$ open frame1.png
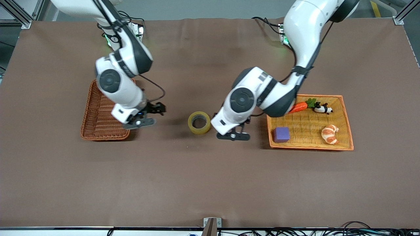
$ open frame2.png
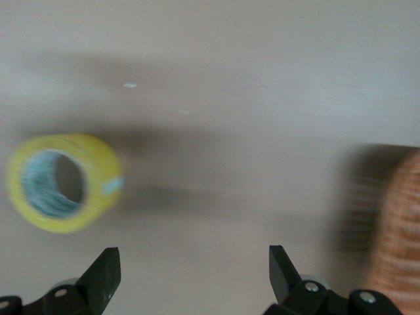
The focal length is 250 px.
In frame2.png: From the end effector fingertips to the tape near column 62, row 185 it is 217mm.
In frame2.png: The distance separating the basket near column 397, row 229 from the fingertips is 182mm.
